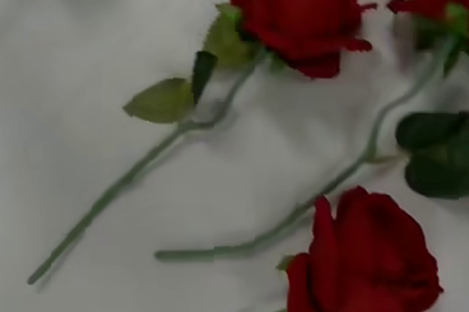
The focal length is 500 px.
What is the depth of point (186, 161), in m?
0.355
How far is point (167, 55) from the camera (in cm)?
37.2
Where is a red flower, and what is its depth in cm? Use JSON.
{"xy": [365, 274], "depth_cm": 24.8}
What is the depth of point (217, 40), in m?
0.357
